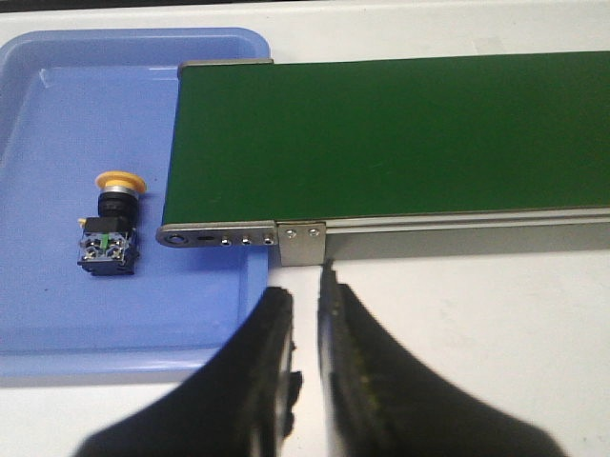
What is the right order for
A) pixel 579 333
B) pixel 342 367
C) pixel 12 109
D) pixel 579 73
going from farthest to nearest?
pixel 12 109
pixel 579 73
pixel 579 333
pixel 342 367

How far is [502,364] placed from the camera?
333 mm

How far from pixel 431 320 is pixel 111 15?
1.514 ft

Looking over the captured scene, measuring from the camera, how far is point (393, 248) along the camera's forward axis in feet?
1.246

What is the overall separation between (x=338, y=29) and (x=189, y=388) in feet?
1.626

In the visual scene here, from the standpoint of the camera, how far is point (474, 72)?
382mm

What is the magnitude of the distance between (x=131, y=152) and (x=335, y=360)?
0.385 m

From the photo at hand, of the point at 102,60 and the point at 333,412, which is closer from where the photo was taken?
the point at 333,412

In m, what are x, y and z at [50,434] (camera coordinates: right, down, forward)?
(-0.169, 0.150, 0.311)

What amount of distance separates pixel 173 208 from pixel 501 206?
22.4cm

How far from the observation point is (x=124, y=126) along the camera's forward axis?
0.444m

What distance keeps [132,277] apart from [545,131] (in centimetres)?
33.3

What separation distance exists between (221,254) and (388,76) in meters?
0.198

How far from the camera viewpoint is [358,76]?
15.06 inches

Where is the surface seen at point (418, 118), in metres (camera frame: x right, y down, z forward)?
(0.087, -0.068, 0.359)

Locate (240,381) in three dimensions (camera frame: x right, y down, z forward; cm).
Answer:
(-1.0, 2.7, 7.3)

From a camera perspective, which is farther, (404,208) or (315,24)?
(315,24)

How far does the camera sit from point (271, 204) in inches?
12.67

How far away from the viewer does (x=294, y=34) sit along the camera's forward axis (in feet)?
1.667

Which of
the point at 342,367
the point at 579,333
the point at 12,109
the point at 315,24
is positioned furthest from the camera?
the point at 315,24

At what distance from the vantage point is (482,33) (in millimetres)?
506

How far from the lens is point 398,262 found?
374 mm
